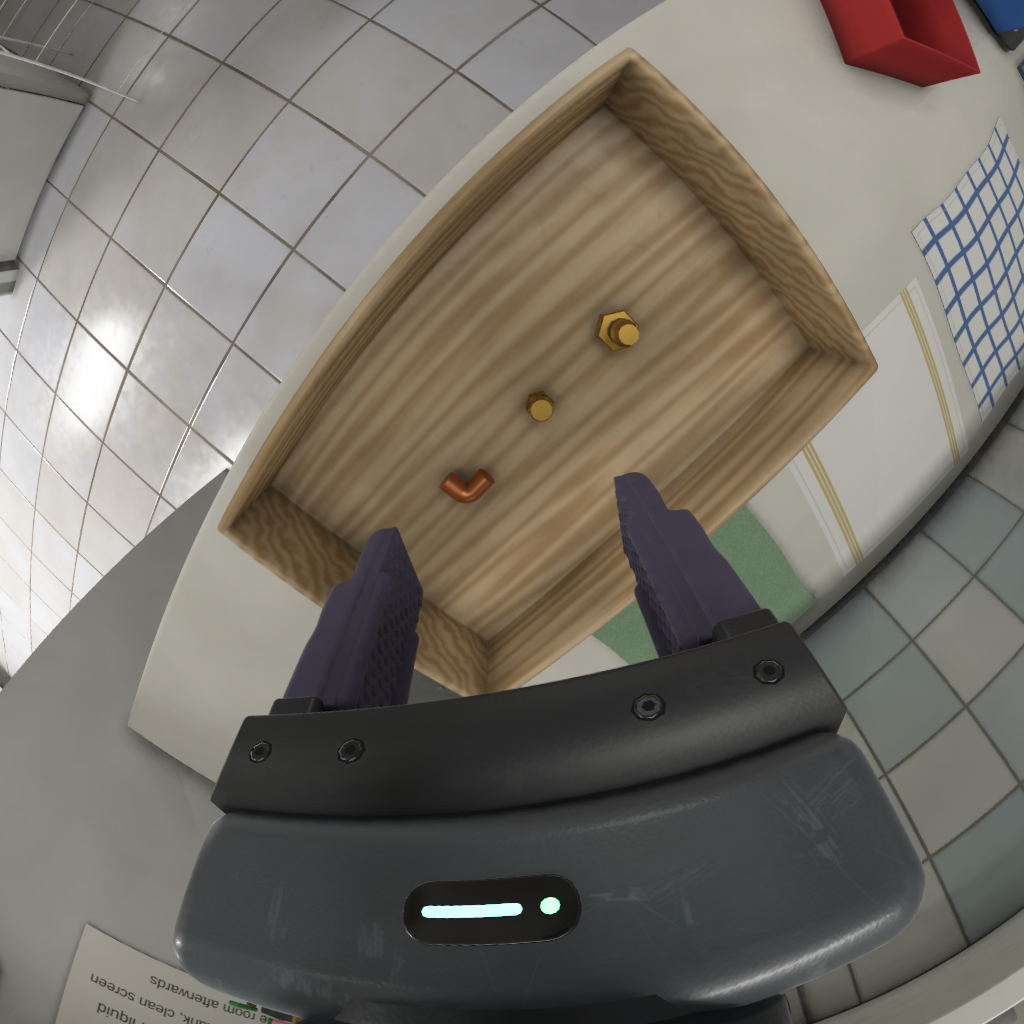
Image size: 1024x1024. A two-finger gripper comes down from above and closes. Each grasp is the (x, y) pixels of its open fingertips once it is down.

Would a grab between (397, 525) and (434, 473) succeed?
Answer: No

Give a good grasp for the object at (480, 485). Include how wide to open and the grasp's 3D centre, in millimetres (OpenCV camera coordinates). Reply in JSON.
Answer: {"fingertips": [[428, 474], [504, 486]], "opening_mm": 61, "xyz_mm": [-36, -25, 368]}

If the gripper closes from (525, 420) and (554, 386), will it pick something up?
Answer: Yes

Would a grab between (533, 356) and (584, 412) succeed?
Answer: No

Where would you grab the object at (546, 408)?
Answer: [[511, 411], [564, 394]]

